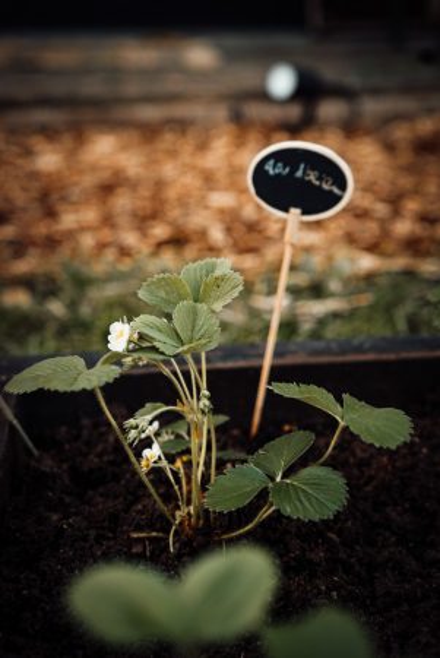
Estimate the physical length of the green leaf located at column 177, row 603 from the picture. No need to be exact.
8 cm.

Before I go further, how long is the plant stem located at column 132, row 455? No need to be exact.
9 cm.

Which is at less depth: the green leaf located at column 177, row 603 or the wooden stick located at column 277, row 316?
The green leaf.

